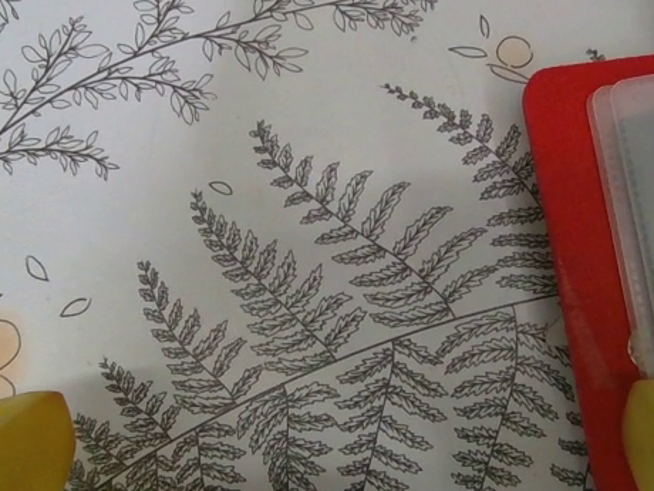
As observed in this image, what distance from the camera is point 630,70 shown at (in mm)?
103

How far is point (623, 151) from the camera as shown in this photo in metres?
0.101

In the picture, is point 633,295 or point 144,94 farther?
point 144,94

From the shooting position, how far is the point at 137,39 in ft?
0.399

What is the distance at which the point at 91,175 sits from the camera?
11.9 cm

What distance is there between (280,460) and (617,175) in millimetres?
84

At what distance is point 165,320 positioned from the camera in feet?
0.376

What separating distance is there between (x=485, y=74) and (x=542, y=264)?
0.041 metres

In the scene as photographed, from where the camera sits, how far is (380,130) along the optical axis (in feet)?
0.376

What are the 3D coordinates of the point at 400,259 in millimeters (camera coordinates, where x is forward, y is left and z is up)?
(112, -15, -3)

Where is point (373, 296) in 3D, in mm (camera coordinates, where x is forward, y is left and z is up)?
(111, -9, -10)

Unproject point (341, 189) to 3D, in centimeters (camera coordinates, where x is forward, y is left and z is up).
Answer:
(11.4, -0.3, 1.2)

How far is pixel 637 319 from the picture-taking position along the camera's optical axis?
100mm

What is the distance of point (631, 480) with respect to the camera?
99 millimetres

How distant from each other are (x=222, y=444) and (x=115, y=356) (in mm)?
28

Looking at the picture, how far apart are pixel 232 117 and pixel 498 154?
0.056 m

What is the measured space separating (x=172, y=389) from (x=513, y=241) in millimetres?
74

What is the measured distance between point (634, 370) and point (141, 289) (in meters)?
0.096

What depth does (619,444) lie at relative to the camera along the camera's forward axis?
0.100 m
